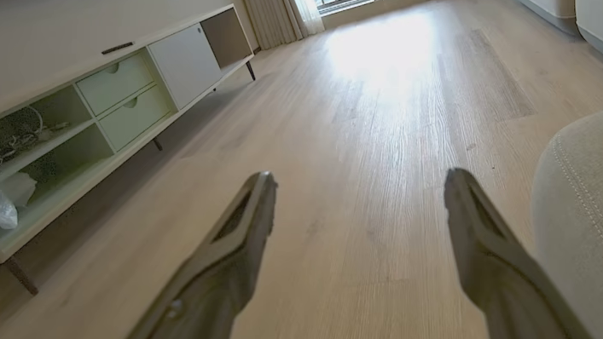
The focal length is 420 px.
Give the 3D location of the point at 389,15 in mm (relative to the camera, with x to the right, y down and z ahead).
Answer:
(683, -1196, 3144)

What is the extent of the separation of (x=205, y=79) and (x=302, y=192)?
1119 millimetres

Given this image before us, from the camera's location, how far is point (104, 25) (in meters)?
2.098

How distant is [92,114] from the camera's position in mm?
1555

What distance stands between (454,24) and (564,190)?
2.163 metres

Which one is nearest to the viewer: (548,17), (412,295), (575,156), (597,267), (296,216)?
(597,267)

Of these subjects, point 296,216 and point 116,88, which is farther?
point 116,88

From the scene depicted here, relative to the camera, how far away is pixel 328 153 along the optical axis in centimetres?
144.2

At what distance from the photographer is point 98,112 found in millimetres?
1576

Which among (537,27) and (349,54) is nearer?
(537,27)

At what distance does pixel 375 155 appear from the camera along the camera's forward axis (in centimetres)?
130.8

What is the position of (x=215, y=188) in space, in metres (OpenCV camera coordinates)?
(-0.289, 0.063, 1.527)

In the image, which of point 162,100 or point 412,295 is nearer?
point 412,295

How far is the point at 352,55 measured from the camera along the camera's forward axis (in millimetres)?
2460

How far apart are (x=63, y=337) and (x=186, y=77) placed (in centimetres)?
122.3

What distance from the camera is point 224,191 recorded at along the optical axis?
1.490 m

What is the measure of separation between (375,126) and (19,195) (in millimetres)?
1148

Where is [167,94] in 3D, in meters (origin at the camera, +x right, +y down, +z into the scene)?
(-0.574, -0.326, 1.898)

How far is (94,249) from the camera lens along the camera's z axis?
4.825 feet

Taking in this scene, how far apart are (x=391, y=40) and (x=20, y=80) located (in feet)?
6.050

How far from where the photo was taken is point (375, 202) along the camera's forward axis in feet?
3.596

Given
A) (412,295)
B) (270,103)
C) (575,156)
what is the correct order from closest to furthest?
(575,156) < (412,295) < (270,103)

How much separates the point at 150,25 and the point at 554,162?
7.802 feet
